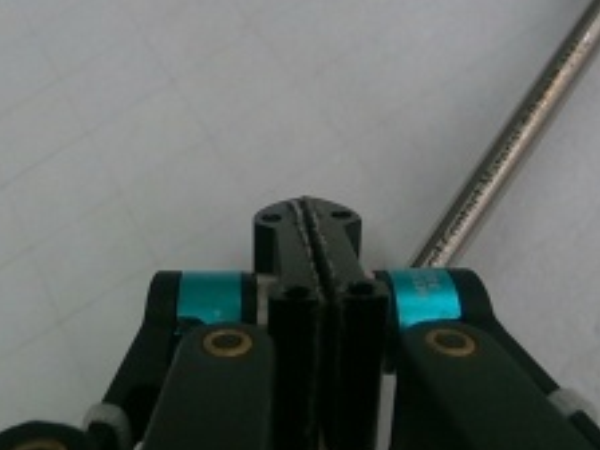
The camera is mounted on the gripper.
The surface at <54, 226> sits 12.9cm from the camera.
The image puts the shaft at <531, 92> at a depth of 12.2cm.
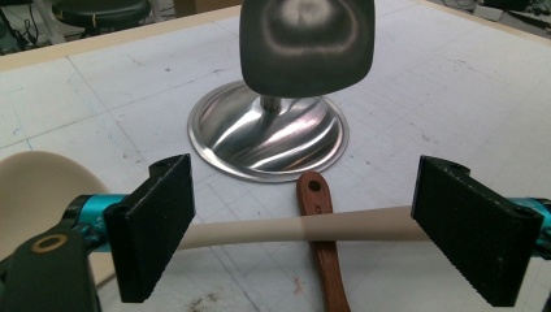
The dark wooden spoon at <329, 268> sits 16.2cm from the camera.
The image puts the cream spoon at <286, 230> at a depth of 16.3cm.
